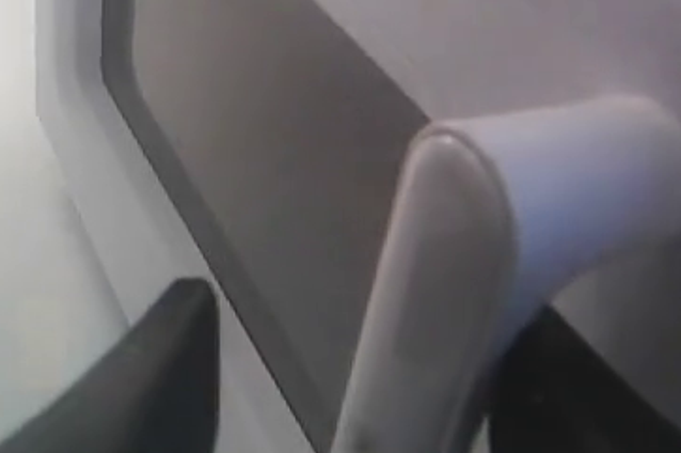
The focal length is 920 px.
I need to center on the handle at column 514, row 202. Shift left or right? Right.
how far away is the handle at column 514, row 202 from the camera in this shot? About 9.5 centimetres.
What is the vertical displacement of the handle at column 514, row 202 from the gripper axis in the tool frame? Up by 2.9 centimetres.
